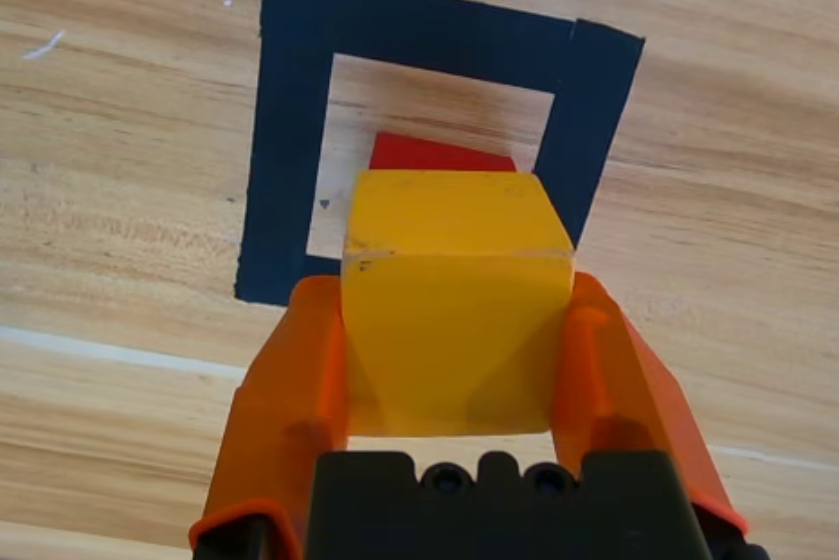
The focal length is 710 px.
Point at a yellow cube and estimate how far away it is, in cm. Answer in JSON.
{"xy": [460, 256], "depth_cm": 12.0}
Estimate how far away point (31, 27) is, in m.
0.191
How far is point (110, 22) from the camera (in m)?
0.190
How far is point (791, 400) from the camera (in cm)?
24.3
